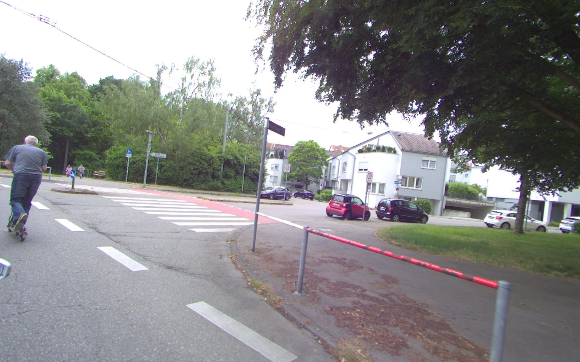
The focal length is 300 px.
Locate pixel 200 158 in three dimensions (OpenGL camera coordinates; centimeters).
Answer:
(-931, 304, -3058)

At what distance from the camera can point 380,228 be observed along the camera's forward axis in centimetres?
1515

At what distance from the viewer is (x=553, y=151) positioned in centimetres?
1048

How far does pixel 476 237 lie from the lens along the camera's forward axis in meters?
13.1

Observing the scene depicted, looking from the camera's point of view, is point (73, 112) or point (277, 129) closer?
point (277, 129)

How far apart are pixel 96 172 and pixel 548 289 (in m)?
44.2

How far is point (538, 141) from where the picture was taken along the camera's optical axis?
10094mm

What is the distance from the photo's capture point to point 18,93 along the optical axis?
2753cm

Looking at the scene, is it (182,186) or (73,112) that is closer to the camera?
(182,186)

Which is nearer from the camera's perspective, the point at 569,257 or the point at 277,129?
the point at 277,129

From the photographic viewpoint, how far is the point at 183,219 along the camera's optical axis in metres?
10.4

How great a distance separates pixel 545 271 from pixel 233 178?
29.5 metres

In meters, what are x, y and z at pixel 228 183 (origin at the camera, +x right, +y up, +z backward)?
(-6.88, 0.63, -32.79)

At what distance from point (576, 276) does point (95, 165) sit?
45.5 metres

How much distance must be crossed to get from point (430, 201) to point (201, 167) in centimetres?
2570

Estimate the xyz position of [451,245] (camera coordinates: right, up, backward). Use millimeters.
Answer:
(5328, -1790, -9906)

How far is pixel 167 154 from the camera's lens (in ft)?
99.6

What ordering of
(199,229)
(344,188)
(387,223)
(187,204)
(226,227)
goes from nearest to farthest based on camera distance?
(199,229) < (226,227) < (187,204) < (387,223) < (344,188)

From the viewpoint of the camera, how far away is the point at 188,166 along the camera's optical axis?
1145 inches

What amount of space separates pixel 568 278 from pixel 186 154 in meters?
28.4

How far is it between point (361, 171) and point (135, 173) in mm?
28232

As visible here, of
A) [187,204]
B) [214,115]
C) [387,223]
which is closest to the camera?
[187,204]

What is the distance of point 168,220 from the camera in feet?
32.4
